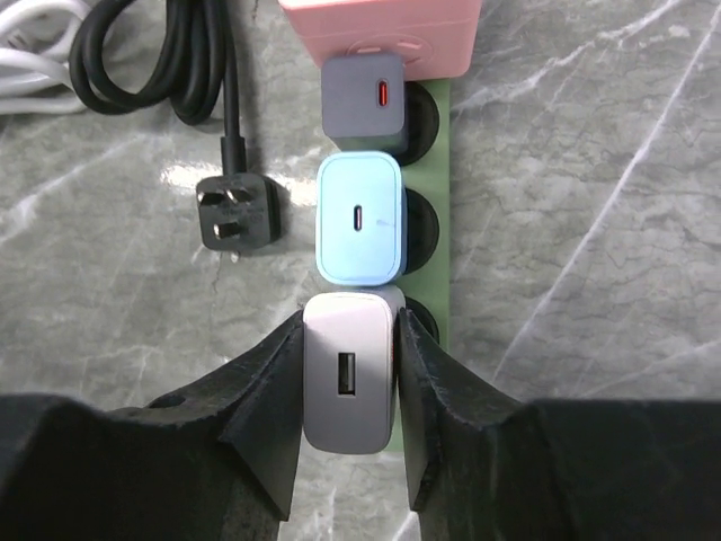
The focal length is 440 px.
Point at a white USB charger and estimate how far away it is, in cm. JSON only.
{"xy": [350, 339], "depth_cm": 12.9}
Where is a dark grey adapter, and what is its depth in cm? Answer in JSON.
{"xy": [363, 104], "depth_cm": 14.8}
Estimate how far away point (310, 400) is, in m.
0.130
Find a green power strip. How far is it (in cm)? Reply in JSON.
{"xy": [438, 272], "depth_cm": 18.3}
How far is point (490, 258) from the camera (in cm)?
20.9
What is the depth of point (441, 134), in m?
0.182
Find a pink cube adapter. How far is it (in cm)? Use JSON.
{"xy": [383, 25], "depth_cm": 13.3}
